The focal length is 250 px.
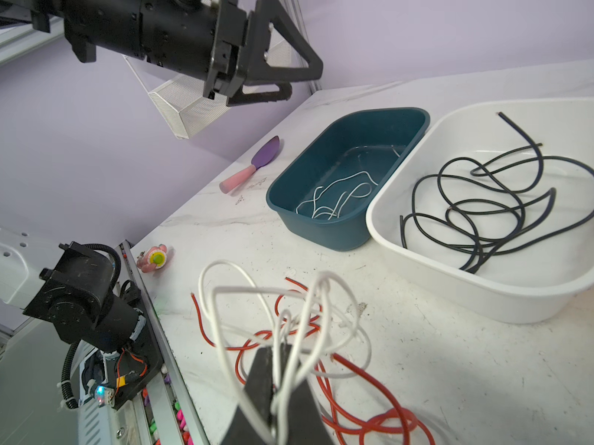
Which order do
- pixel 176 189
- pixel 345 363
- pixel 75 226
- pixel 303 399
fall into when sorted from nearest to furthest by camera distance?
pixel 303 399, pixel 345 363, pixel 75 226, pixel 176 189

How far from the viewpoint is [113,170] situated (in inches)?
20.99

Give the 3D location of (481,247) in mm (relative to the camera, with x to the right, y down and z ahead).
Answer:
(179, 22, 265)

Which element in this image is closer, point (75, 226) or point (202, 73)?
point (202, 73)

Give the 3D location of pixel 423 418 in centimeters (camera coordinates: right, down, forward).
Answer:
(9.4, 13.8, 20.4)

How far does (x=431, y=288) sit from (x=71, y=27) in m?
0.364

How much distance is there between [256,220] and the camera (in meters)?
0.452

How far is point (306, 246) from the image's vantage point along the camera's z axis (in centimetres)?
36.5

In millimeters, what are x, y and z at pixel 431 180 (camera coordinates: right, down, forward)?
(174, -53, 347)

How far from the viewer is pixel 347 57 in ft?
2.330

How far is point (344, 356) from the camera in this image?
25.0 centimetres

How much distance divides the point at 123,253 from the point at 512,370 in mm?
677

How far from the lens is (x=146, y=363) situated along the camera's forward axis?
1.014 feet

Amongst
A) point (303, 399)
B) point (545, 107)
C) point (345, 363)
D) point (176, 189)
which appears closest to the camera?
point (303, 399)

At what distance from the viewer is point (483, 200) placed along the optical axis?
30.8cm

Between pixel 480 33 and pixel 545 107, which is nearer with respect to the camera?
pixel 545 107

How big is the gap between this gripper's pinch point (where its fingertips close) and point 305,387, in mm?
26

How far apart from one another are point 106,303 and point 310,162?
36.1cm

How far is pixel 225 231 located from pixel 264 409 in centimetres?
41.7

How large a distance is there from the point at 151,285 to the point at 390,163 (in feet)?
1.497

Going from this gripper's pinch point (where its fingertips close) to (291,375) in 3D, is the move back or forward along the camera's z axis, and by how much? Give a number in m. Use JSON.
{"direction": "back", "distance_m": 0.018}

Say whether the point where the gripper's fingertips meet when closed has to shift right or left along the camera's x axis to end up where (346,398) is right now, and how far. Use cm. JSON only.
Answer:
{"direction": "right", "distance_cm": 5.2}

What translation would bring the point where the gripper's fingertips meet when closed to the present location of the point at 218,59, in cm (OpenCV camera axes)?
(-5.1, -16.7, 9.1)

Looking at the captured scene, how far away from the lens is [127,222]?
1.922ft

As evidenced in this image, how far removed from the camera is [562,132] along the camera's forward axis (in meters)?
0.302

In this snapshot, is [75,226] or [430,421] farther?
[75,226]

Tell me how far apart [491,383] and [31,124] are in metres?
0.743
